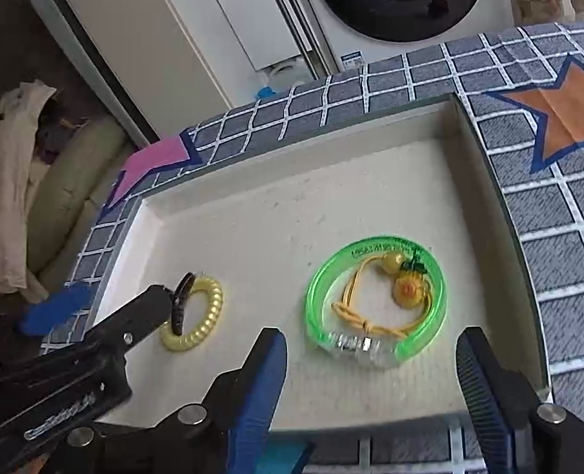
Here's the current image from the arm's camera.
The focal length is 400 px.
The estimated depth of point (561, 295) from the camera is 0.164 metres.
Of the pair point (95, 77) and point (241, 60), the one farther out is point (241, 60).
From the lens, point (417, 159) is about 0.270 metres away.
